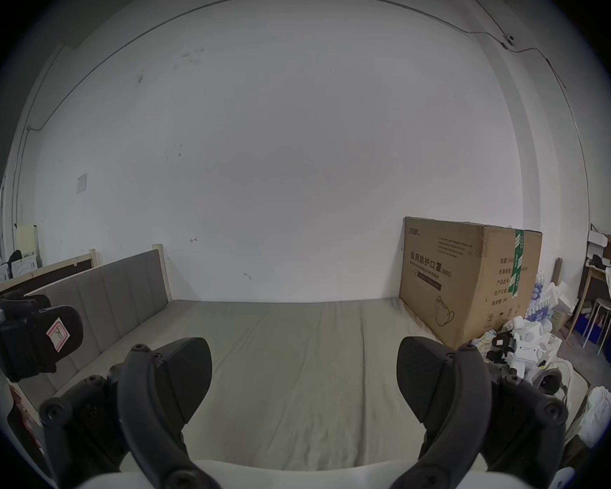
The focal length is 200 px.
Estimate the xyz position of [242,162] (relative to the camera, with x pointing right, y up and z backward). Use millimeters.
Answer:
(-350, 458, -1009)

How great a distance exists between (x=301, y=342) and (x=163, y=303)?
93.7 cm

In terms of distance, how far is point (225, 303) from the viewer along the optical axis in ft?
3.610

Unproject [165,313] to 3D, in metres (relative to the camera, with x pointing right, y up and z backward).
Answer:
(-0.818, -0.394, -0.917)

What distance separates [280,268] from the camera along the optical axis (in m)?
1.104

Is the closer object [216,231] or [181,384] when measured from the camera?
[181,384]

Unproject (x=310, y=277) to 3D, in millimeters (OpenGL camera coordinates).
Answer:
(27, -190, -1112)

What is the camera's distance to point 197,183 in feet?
3.354

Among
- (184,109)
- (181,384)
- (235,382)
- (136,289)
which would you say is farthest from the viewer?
(184,109)

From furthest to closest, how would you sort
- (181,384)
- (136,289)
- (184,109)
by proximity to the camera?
(184,109) > (136,289) > (181,384)

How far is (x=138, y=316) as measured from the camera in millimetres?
763

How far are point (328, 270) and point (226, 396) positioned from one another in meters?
0.819

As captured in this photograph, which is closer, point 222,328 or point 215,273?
point 222,328

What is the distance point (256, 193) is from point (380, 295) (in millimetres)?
944

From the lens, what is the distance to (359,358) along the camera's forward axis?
2.026 feet

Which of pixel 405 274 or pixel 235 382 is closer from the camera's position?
pixel 235 382

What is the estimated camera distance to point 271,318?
0.933 m

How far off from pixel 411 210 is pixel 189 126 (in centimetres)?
145.6

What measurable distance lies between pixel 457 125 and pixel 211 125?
5.337ft

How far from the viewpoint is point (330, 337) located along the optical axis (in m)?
0.766

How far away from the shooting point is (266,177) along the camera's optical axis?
3.362ft

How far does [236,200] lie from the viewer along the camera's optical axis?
1.043 meters

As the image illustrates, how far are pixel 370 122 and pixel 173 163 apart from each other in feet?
3.997
